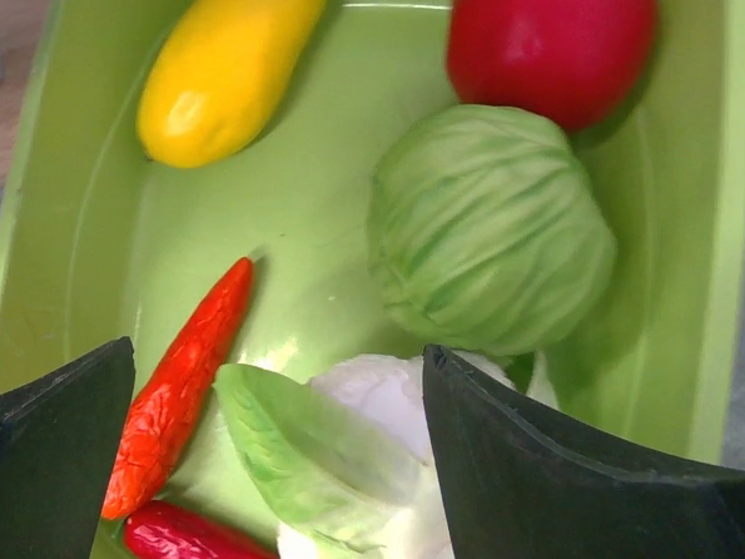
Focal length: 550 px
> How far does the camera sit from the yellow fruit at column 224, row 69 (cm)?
25.3 cm
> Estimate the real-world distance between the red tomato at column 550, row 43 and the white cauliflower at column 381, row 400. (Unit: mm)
142 mm
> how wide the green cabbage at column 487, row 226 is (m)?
0.082 m
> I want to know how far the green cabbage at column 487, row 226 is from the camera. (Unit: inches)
6.8 in
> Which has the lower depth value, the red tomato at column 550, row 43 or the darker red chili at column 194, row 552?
the red tomato
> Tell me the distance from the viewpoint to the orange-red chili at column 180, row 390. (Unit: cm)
27.2 cm
